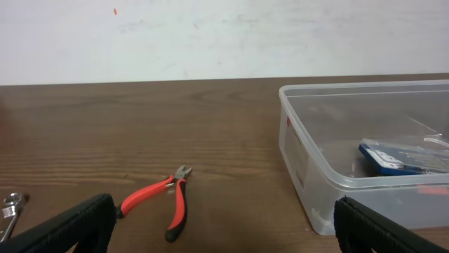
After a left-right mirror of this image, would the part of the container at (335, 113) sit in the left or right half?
left
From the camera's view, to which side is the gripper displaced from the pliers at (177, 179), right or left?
right
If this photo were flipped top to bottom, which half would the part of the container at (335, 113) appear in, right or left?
right
